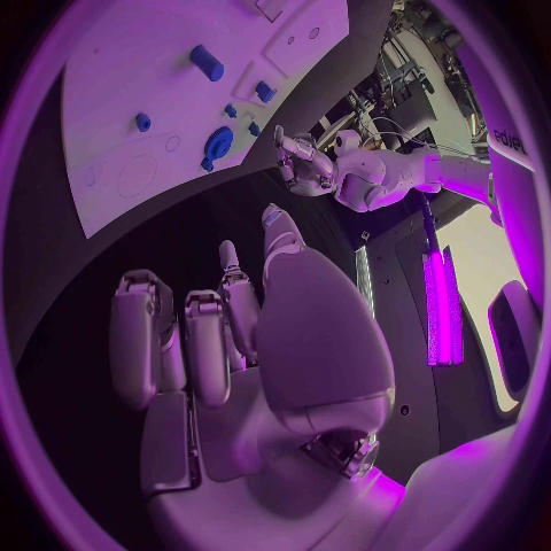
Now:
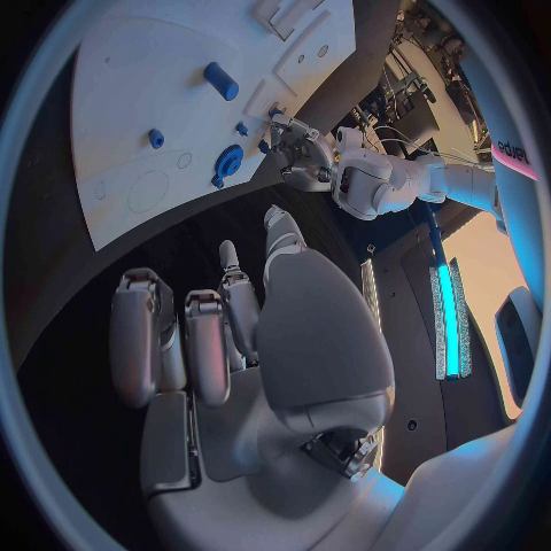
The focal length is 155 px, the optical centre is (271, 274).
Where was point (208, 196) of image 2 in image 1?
[198, 180]
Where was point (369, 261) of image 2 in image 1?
[363, 248]
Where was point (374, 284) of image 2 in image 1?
[368, 272]
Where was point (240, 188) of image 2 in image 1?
[231, 172]
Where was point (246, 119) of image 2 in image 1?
[234, 101]
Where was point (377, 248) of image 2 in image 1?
[371, 235]
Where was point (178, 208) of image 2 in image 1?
[168, 192]
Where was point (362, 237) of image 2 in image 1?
[357, 226]
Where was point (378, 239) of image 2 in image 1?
[372, 227]
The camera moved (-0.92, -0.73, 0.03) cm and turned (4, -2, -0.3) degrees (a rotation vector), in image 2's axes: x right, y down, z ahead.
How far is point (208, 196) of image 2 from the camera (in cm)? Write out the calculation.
In image 1: (198, 180)
Lens distortion: too large to triangulate
Depth ≈ 32.2 cm
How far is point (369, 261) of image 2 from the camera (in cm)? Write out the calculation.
In image 1: (363, 248)
Lens distortion: too large to triangulate
Depth ≈ 247.4 cm
